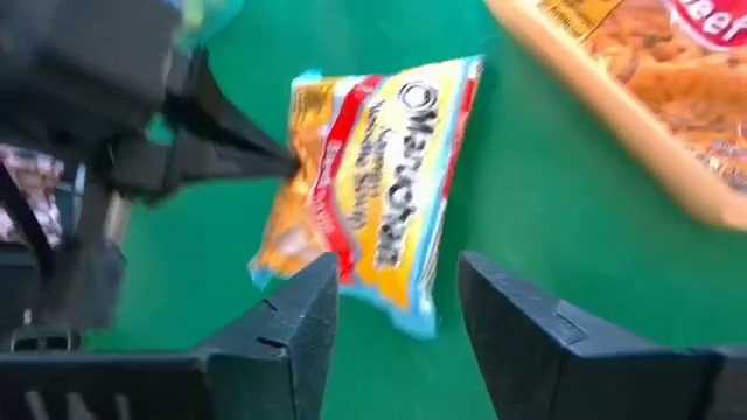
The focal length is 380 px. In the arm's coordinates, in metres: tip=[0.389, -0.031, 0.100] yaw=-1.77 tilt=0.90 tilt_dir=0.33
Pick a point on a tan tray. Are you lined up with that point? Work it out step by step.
Tan tray: pixel (709, 198)
Going straight down, the gripper lands at: (501, 312)
Error right in the picture ≈ 0.088 m
Error up in the picture ≈ 0.036 m
Picture right, in the arm's axes = (cos(yaw), sin(yaw)) = (cos(-1.77), sin(-1.77)) = (-0.198, -0.980)
Picture up, in the arm's axes = (-sin(yaw), cos(yaw)) = (0.980, -0.198)
Move = error right · picture right + error up · picture up = 0.088 · (-0.198, -0.980) + 0.036 · (0.980, -0.198) = (0.018, -0.093) m
Goal = tip + move = (0.389, -0.031) + (0.018, -0.093) = (0.407, -0.124) m
Length of the move = √(0.018² + (-0.093)²) = 0.095 m
Lined up (within 0.02 m)? 0.095 ≥ 0.02, so no
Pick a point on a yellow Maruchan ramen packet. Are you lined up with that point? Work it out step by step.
Yellow Maruchan ramen packet: pixel (377, 124)
Going straight down, the gripper lands at: (501, 312)
Error right in the picture ≈ -0.037 m
Error up in the picture ≈ 0.091 m
Picture right, in the arm's axes = (cos(yaw), sin(yaw)) = (cos(-1.77), sin(-1.77)) = (-0.198, -0.980)
Picture up, in the arm's axes = (-sin(yaw), cos(yaw)) = (0.980, -0.198)
Move = error right · picture right + error up · picture up = -0.037 · (-0.198, -0.980) + 0.091 · (0.980, -0.198) = (0.097, 0.018) m
Goal = tip + move = (0.389, -0.031) + (0.097, 0.018) = (0.486, -0.013) m
Length of the move = √(0.097² + 0.018²) = 0.099 m
Lined up (within 0.02 m)? 0.099 ≥ 0.02, so no
